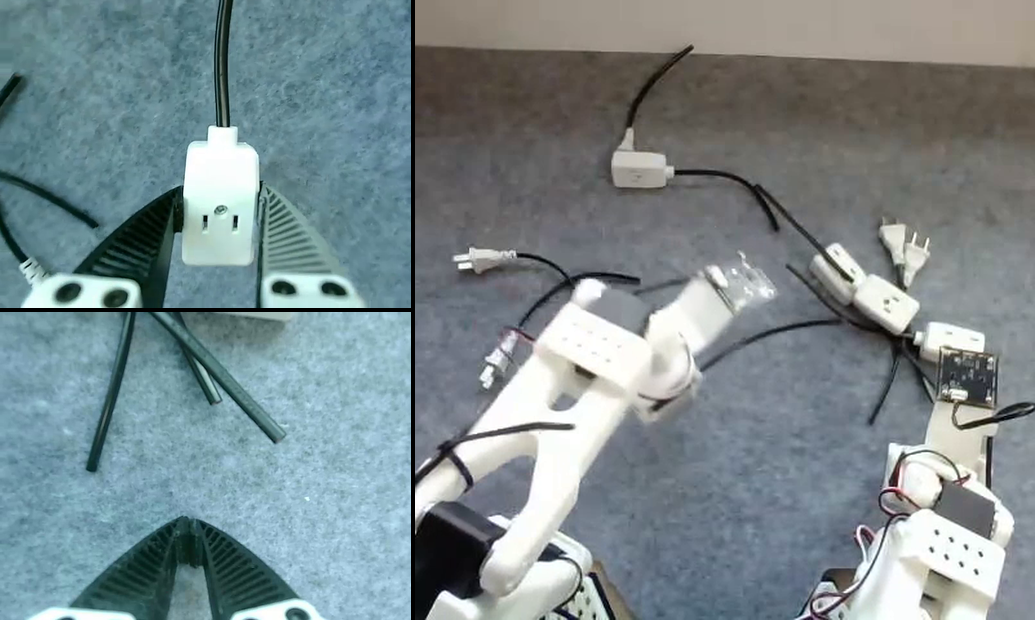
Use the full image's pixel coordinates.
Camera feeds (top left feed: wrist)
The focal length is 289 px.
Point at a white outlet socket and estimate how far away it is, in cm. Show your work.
Pixel: (221, 163)
Opposite edges: (183, 195), (256, 197)
Size in pixels = √((256 - 183)² + (197 - 195)²) = 73 px
Physical size ≈ 3.0 cm
Depth = focal length · physical size / size in pixels = 289 · 3.0 / 73 = 11.9 cm
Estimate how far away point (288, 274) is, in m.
0.079
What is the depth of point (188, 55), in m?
0.146
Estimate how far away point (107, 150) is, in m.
0.164
